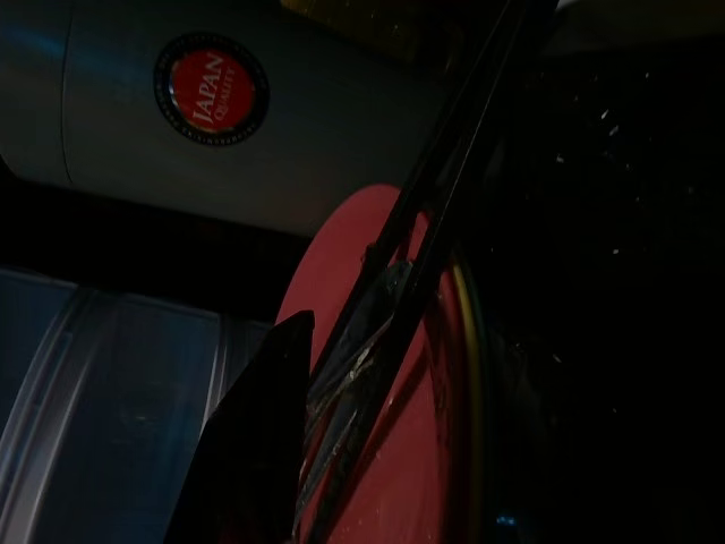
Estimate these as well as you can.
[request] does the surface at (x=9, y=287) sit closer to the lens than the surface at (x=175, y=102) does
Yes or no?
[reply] No
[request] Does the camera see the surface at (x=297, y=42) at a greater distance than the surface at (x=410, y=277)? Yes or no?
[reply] Yes
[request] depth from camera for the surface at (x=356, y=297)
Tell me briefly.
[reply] About 14.7cm.
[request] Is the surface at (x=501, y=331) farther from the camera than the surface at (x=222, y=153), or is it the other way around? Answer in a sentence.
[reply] The surface at (x=222, y=153) is the farther one.
